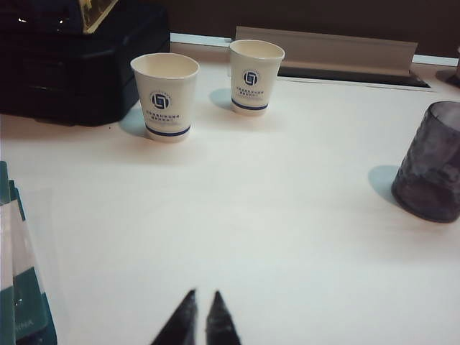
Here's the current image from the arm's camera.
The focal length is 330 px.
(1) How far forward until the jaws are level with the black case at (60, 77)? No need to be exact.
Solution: 0.31 meters.
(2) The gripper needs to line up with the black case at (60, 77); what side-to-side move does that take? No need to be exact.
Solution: 0.19 meters to the left.
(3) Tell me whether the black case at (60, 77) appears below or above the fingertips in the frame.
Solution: Above.
